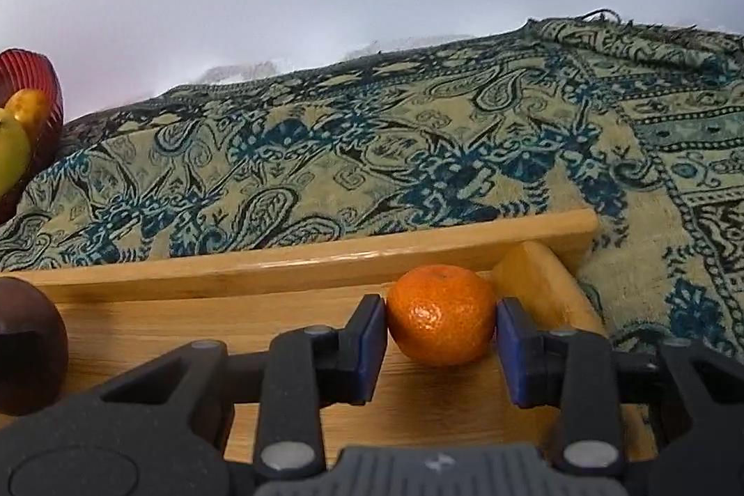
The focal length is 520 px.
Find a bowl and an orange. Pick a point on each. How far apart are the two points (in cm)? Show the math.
Bowl: at (16, 69), depth ≈ 39.2 cm
Orange: at (438, 308), depth ≈ 13.7 cm
Difference across the image ≈ 46.8 cm
Depth difference = 39.2 - 13.7 = 25.5 cm
Total distance = √(difference across the image² + depth difference²) = √(46.8² + 25.5²) = 53.3 cm
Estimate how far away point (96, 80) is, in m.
0.541
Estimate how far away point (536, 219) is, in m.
0.200
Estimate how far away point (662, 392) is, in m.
0.081
